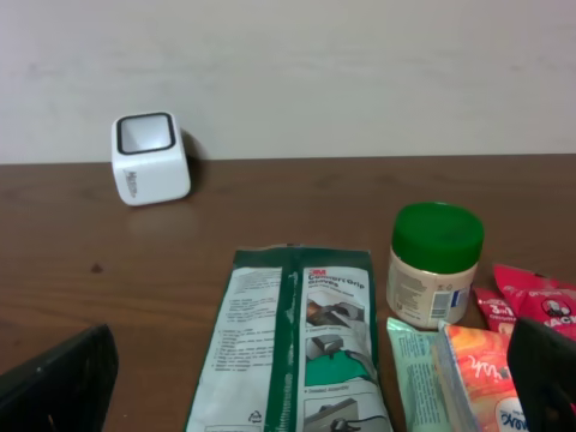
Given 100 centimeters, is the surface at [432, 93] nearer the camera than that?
yep

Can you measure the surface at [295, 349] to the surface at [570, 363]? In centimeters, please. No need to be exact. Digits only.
23

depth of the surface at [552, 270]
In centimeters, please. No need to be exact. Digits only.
36

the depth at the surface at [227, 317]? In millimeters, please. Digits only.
323

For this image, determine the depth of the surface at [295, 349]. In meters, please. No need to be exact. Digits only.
0.28

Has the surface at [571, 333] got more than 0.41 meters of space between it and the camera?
nope

